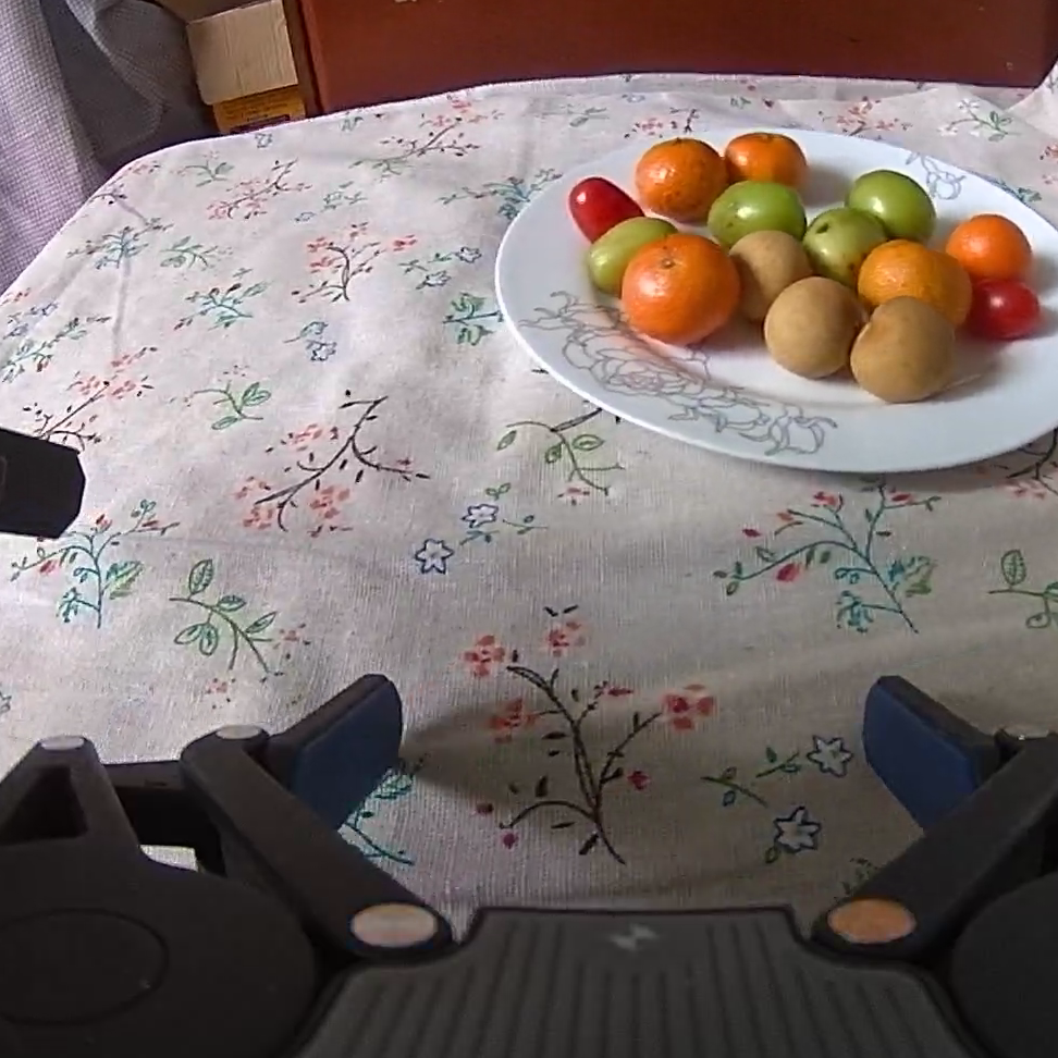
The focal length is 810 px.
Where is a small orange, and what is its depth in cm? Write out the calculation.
Pixel: (681, 283)
Edges: (623, 279), (740, 299)
Apparent size = sqrt((740 - 623)^2 + (299 - 279)^2) = 119 px
True size ≈ 3.4 cm
Depth = focal length * true size / apparent size = 810 * 3.4 / 119 = 23.1 cm
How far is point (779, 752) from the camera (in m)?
0.155
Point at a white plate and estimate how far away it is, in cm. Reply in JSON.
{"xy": [717, 396], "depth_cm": 21.5}
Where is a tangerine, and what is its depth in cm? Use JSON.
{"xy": [899, 268], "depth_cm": 21.9}
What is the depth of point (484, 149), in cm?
35.4
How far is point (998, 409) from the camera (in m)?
0.206
